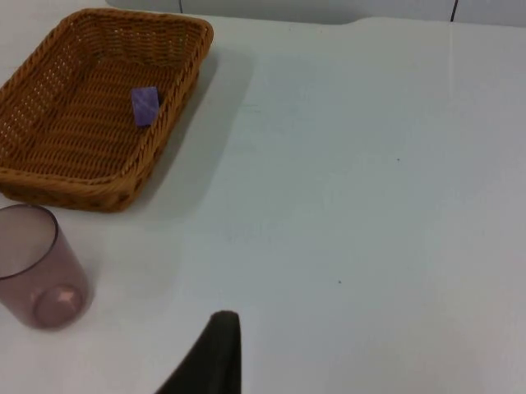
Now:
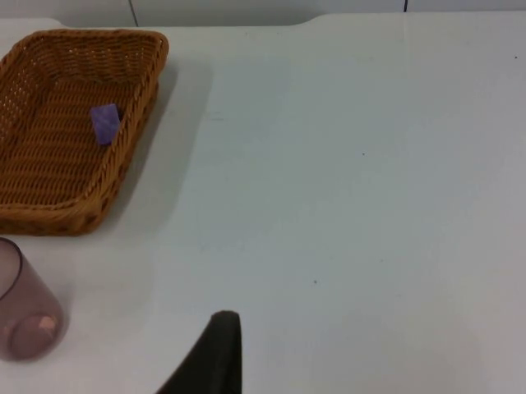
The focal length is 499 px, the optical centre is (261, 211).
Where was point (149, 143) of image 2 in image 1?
[186, 129]
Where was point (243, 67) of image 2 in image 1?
[284, 62]
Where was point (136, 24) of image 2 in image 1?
[181, 11]
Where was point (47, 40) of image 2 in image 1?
[94, 18]
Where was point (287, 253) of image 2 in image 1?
[314, 251]
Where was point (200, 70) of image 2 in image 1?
[241, 61]
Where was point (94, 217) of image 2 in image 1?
[127, 196]
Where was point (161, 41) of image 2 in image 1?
[206, 29]
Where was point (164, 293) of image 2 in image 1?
[189, 278]
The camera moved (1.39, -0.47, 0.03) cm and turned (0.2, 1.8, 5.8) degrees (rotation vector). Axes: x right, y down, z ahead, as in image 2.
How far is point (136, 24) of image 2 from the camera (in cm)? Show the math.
In image 1: (181, 11)
Lens distortion: small
Corrected for the turn = (181, 11) rotated by (-0.2, -1.8, -5.8) degrees = (145, 22)
Parallax in x = 145 - 136 = 9 px, too small to triangulate
Depth by eye ~ 77.4 cm
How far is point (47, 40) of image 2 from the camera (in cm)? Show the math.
In image 1: (94, 18)
Lens distortion: small
Corrected for the turn = (94, 18) rotated by (-0.2, -1.8, -5.8) degrees = (58, 37)
Parallax in x = 58 - 47 = 11 px
Pixels from centre = 58 - 261 = -203 px
Depth = (focal length * move right - pixels from centre * move ahead) / parallax = (499 * 1.39 - (-203) * 0.03) / 11 = (693.61 - (-6.09)) / 11 = 699.7 / 11 = 63.6 cm
